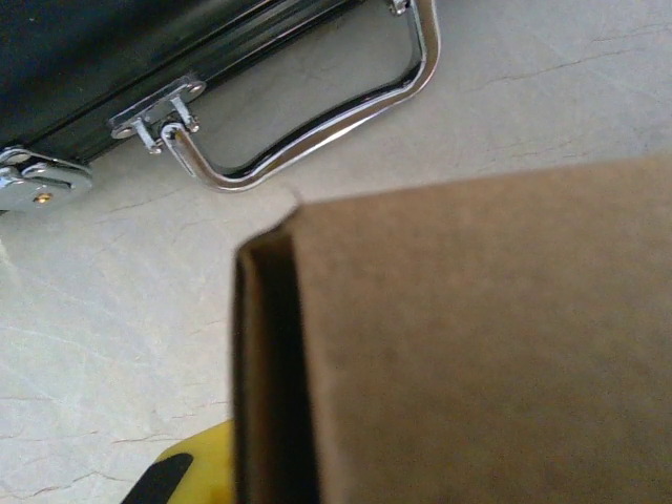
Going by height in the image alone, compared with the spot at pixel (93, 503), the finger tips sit higher.
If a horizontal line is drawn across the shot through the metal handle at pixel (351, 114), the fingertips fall below it.
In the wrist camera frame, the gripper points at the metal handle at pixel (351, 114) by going up.
